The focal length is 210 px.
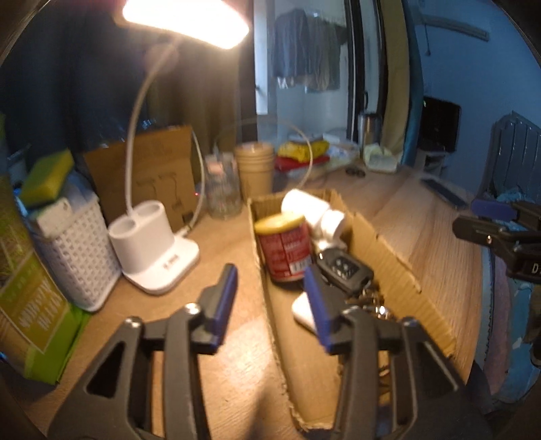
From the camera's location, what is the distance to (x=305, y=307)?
17.9 cm

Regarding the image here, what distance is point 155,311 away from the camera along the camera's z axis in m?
0.192

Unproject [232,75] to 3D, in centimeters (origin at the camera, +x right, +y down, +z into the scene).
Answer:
(-8.0, -32.3, 38.4)

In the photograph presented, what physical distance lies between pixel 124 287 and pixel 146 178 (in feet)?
0.511

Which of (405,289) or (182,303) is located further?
(182,303)

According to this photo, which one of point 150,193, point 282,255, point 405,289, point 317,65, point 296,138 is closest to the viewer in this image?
point 405,289

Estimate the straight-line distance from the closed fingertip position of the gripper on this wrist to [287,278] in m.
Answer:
0.087

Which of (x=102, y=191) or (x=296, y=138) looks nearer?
(x=102, y=191)

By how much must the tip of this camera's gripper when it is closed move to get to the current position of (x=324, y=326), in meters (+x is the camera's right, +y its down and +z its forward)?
(0.022, 0.008, -0.059)

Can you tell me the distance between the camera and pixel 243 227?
0.338 meters

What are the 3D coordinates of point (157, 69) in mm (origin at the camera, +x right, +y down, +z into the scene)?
(-108, -145, 141)

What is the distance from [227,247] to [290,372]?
0.196 metres

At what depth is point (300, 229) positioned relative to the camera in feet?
0.682

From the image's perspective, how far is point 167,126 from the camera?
1.110 feet

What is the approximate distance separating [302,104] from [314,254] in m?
2.651

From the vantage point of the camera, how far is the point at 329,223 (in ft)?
0.743

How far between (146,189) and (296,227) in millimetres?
224

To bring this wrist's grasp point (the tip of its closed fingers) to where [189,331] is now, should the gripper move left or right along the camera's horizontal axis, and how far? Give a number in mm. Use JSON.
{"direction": "left", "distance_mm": 29}

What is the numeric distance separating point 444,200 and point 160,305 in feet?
2.049

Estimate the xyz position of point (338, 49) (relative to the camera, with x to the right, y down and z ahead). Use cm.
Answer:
(59.4, -142.8, 124.2)

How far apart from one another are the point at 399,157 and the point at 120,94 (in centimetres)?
130.3

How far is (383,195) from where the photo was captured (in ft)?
1.387

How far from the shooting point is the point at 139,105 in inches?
6.55

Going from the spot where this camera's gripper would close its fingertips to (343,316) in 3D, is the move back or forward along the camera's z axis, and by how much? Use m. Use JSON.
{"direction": "back", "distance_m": 0.059}

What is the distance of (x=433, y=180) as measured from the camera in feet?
1.540

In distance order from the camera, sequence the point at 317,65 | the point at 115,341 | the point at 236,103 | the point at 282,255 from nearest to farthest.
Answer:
the point at 115,341 → the point at 282,255 → the point at 236,103 → the point at 317,65

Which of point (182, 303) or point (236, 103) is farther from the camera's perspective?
point (236, 103)
